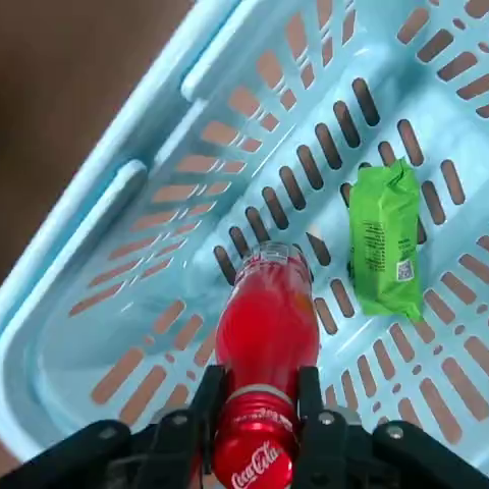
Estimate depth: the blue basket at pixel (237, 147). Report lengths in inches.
9.5 in
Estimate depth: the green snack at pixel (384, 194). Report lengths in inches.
10.6 in
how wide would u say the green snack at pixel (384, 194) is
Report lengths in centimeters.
4.8 cm
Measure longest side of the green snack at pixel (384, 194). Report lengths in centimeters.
11.1 cm
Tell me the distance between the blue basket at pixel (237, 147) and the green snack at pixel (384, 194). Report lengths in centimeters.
10.4 cm
